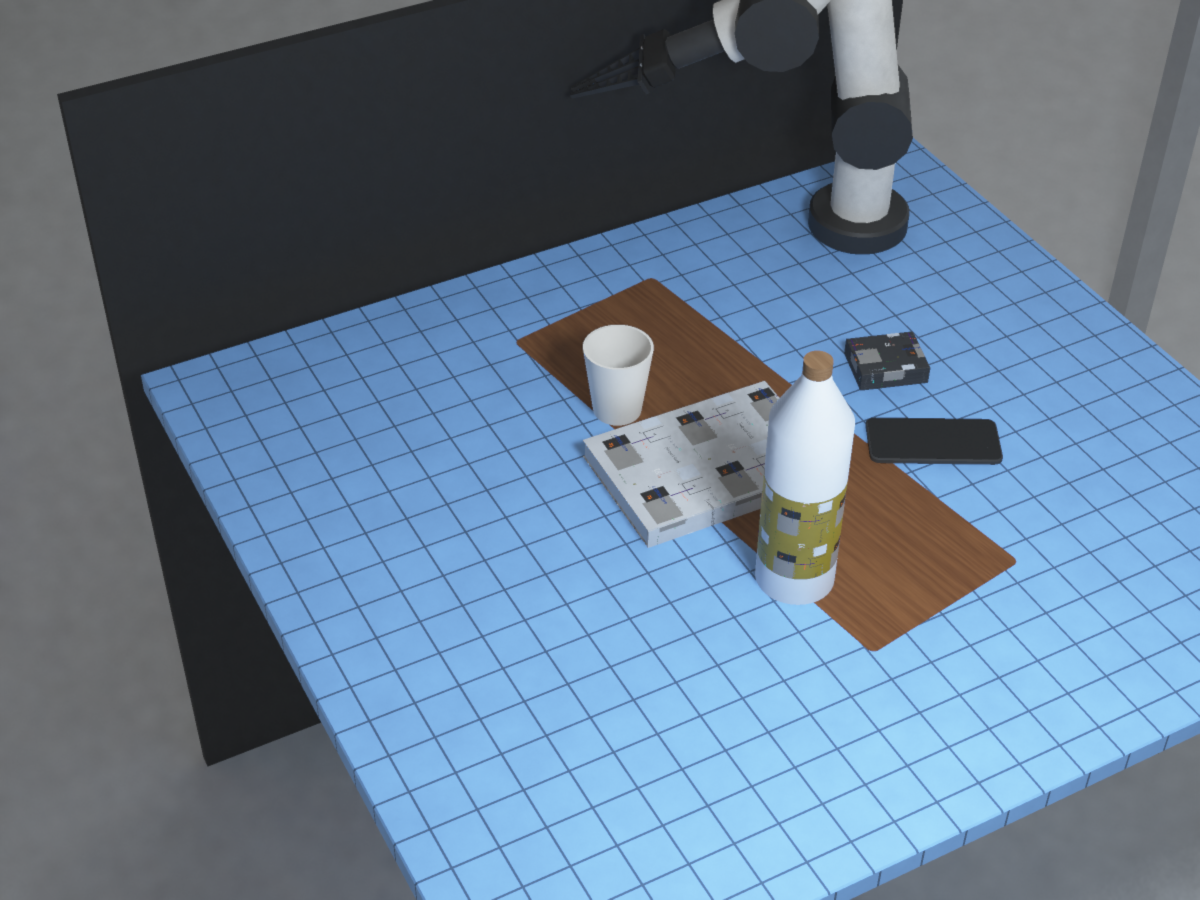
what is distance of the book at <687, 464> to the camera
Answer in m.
Approximately 2.16 meters.
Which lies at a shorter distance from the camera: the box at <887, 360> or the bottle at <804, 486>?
The bottle.
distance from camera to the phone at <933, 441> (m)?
Approximately 2.22 meters.
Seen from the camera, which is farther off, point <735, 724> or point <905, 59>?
Point <905, 59>.
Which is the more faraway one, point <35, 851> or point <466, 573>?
Point <35, 851>.
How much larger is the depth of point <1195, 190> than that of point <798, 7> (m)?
Approximately 1.88 meters.
